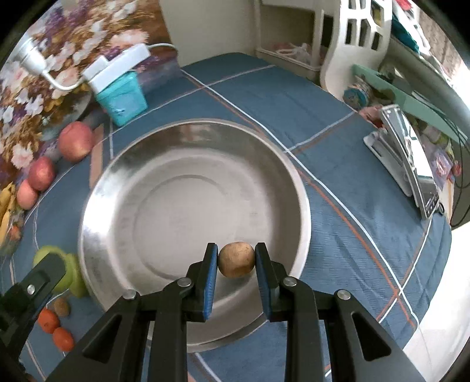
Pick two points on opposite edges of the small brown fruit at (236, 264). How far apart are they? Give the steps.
Real size: about 2.6 cm
Edge pixels: (236, 241), (236, 278)
Size in the image = 278 - 241 = 37 px
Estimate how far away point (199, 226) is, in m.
0.17
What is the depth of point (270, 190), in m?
0.17
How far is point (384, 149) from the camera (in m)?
0.19
